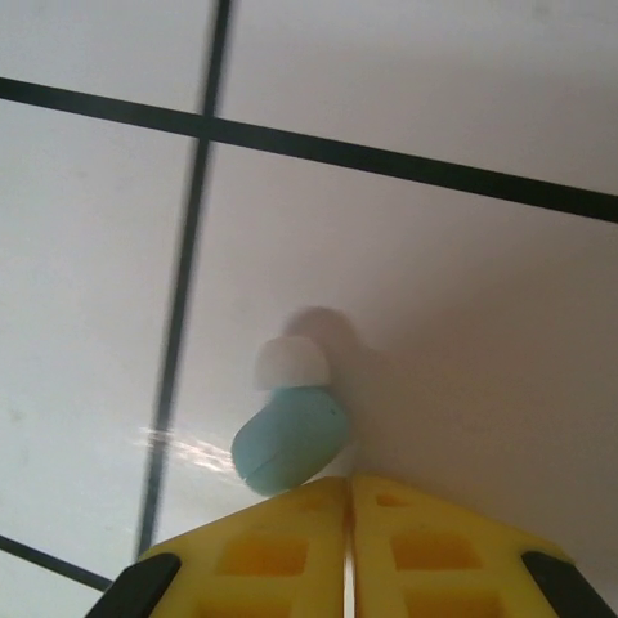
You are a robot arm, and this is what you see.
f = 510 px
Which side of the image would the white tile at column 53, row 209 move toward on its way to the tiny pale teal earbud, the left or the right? Right
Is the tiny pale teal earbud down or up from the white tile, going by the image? Down
